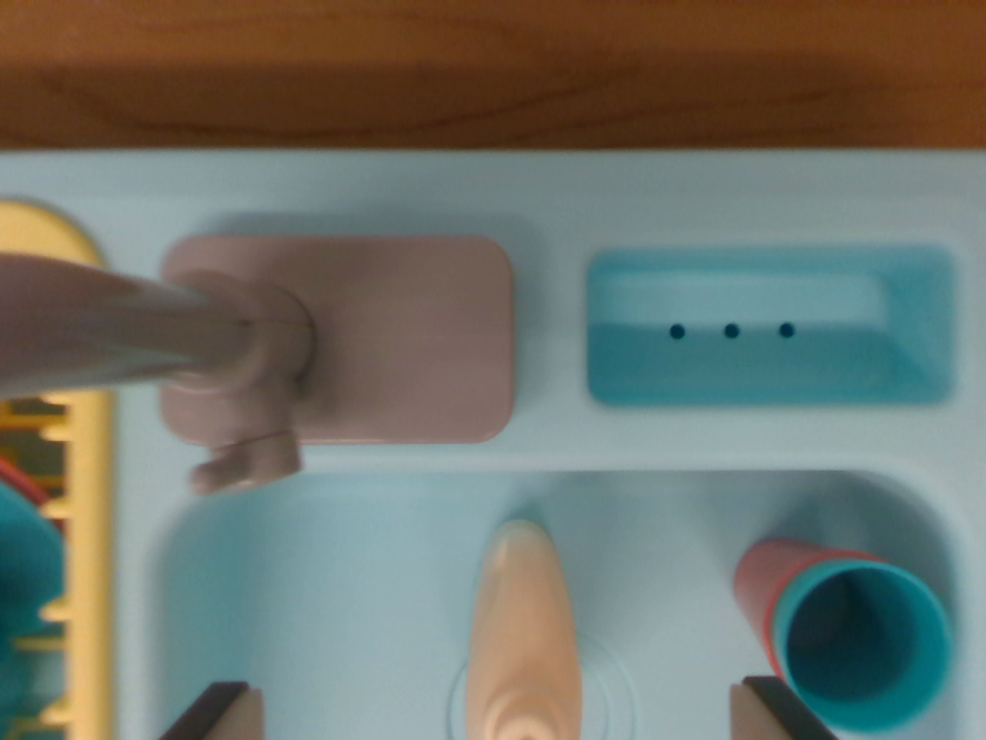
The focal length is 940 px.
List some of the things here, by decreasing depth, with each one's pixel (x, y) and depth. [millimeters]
1. light blue sink: [720, 353]; 277 mm
2. red and teal cup: [858, 637]; 268 mm
3. teal bowl: [31, 548]; 258 mm
4. yellow dish rack: [82, 420]; 229 mm
5. beige bottle: [524, 677]; 210 mm

